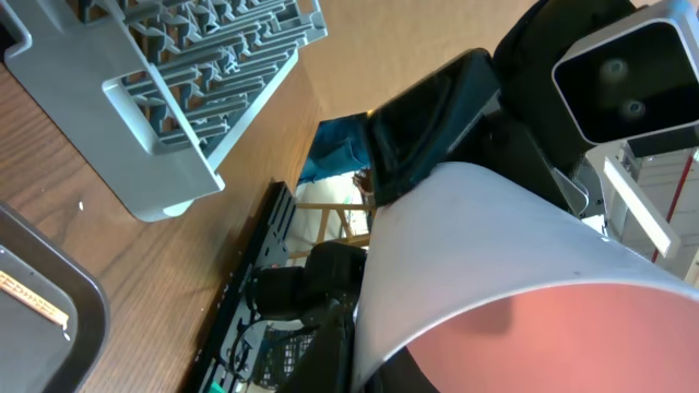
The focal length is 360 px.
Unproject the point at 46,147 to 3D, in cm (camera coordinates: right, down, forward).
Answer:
(-23.0, -3.7, 26.4)

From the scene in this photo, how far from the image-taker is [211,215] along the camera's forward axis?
437 mm

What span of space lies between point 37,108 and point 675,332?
37.3cm

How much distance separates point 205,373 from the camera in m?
0.367

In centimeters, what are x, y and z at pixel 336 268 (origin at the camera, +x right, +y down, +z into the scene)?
(-1.7, 8.1, 40.7)

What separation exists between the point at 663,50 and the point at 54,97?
0.357m

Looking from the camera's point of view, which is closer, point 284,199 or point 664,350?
point 664,350

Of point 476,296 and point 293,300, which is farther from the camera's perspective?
point 293,300

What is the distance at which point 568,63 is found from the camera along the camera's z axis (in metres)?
0.145

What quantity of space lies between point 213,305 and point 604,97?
419mm

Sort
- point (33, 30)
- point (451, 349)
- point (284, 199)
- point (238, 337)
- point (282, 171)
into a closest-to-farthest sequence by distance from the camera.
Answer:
1. point (451, 349)
2. point (33, 30)
3. point (238, 337)
4. point (284, 199)
5. point (282, 171)

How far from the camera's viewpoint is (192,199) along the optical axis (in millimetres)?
310

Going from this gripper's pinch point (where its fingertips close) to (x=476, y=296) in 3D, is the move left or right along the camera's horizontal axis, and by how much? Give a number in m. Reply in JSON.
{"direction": "right", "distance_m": 0.023}

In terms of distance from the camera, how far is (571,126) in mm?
157

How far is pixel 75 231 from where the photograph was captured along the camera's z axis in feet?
0.909

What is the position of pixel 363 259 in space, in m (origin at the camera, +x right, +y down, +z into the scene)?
(0.013, 0.074, 0.424)

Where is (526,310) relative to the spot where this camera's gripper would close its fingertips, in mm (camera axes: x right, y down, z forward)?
(60, 5, 24)

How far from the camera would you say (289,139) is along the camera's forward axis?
698 mm

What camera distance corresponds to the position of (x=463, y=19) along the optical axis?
29.47 inches

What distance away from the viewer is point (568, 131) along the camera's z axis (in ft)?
0.518

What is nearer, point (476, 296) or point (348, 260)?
point (476, 296)

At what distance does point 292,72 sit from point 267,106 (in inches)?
6.73

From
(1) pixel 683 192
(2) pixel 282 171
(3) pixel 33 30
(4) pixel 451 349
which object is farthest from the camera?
(1) pixel 683 192

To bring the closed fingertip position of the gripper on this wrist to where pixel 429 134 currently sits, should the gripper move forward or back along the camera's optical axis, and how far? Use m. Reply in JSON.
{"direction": "forward", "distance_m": 0.030}

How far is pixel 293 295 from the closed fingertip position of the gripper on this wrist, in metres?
0.343

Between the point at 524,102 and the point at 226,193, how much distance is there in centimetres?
39.8

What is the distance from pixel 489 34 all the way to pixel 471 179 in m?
0.783
